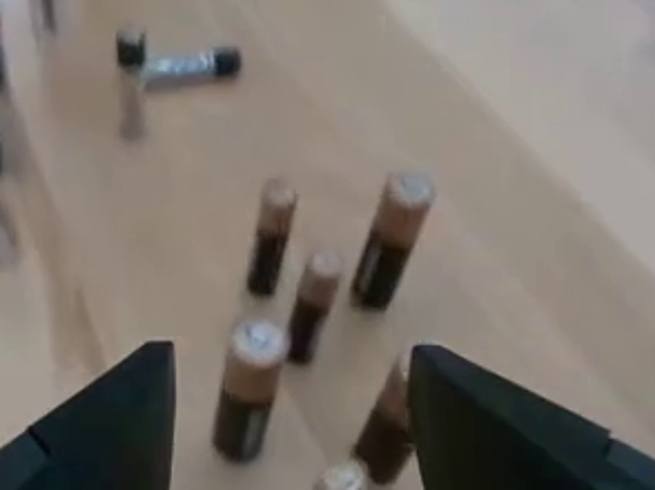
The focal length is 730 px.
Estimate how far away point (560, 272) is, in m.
0.25
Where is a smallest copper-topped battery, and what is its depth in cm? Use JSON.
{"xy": [321, 275], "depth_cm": 18.6}
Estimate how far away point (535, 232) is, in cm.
26.1
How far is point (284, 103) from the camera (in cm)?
29.9
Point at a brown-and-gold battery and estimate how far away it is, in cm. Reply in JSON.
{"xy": [257, 350], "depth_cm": 15.9}
